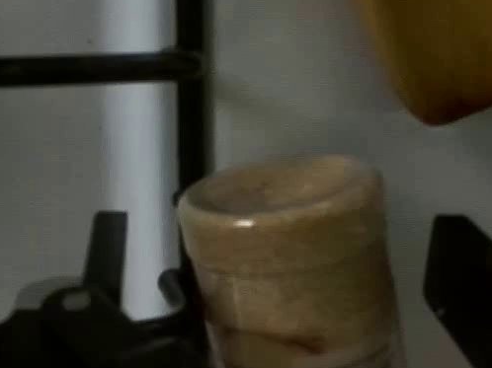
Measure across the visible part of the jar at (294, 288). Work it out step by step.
Physical size ≈ 4.0 cm
Opposite edges: (202, 300), (392, 277)
Size in the image = √((392 - 202)² + (300 - 277)²) = 191 px
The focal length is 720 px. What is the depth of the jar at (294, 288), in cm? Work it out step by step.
Distance from the camera = focal length × physical size / size in the image = 720 × 4.0 / 191 = 15.1 cm
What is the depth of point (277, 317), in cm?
14.5
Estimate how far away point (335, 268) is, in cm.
14.4
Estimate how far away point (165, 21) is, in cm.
17.6
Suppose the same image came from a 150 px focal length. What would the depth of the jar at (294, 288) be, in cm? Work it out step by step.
Distance from the camera = focal length × physical size / size in the image = 150 × 4.0 / 191 = 3.1 cm
